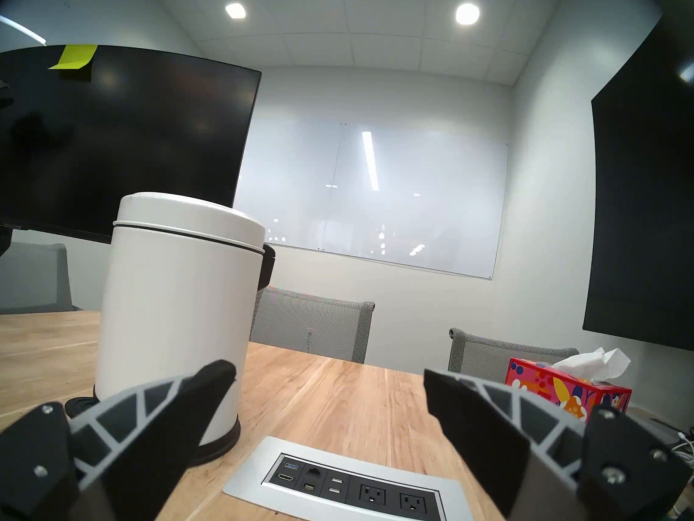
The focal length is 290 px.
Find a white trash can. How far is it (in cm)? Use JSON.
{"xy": [186, 258], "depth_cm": 26.4}
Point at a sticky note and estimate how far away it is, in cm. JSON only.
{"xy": [76, 55], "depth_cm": 39.6}
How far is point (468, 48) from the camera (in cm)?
205.8
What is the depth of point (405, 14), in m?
1.88
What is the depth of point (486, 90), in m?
2.41
